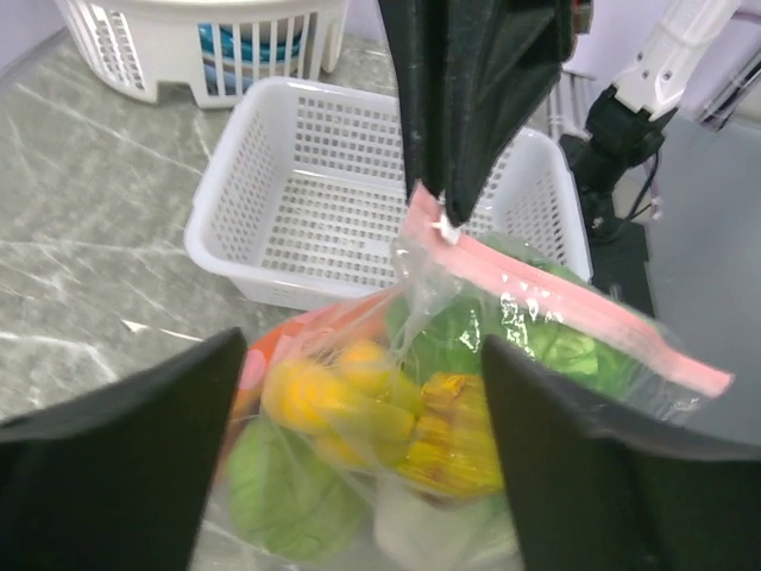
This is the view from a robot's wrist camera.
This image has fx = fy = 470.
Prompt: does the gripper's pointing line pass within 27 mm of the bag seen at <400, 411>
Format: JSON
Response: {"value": false}

